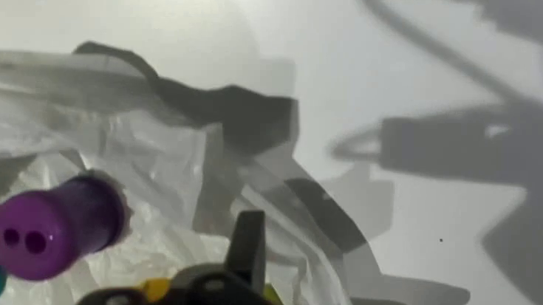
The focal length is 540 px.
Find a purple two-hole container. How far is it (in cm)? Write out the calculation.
Pixel: (56, 224)
Opposite edges: (45, 190), (71, 266)
Size in pixels = √((71 - 45)² + (266 - 190)²) = 80 px
Real size ≈ 4.0 cm
Depth = focal length × real size / size in pixels = 540 × 4.0 / 80 = 27.0 cm
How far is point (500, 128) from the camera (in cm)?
29.8
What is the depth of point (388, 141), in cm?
30.5
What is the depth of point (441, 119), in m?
0.30
